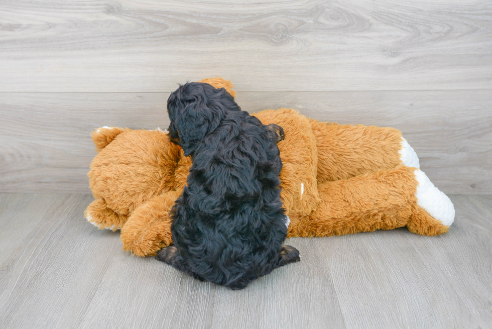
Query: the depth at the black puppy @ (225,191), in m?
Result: Estimated at 0.66 m.
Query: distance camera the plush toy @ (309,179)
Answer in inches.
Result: 31 in.
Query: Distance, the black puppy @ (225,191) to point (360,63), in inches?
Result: Best guess: 15 in.
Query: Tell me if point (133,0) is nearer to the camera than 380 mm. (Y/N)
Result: N
